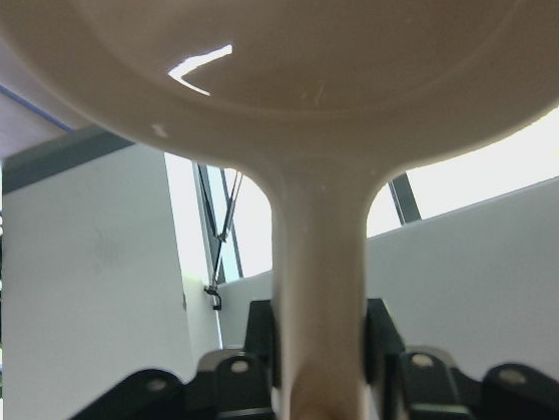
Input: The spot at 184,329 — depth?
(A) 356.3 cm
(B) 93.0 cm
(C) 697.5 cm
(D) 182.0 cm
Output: D
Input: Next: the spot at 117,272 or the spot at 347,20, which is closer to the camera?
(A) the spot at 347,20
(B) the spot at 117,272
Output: A
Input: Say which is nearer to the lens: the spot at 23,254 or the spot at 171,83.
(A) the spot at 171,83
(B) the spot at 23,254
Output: A
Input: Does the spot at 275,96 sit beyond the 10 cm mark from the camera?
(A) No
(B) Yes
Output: B
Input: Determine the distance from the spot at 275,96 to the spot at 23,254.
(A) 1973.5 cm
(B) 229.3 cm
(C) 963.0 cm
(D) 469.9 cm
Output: B
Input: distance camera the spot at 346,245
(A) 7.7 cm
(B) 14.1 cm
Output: B
